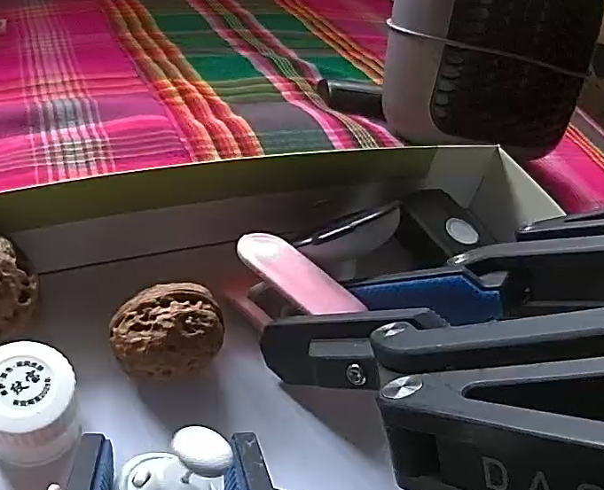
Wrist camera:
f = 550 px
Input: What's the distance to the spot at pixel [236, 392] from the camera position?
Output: 0.146m
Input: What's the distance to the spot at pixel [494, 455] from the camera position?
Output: 0.071m
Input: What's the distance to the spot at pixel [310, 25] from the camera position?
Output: 0.396m
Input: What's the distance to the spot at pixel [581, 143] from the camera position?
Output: 0.365m
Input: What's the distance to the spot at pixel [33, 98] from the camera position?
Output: 0.241m
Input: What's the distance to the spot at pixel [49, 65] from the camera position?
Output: 0.273m
